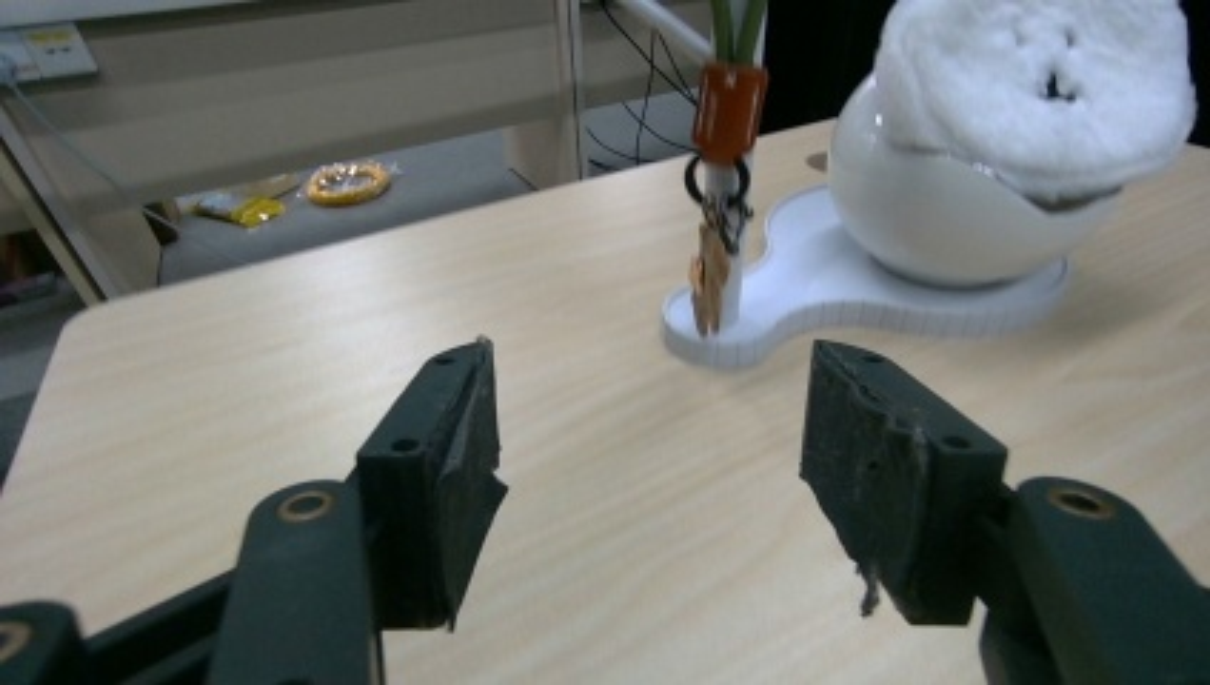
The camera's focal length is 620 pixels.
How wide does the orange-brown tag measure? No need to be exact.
1 inch
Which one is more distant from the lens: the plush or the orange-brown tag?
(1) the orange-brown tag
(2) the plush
(2)
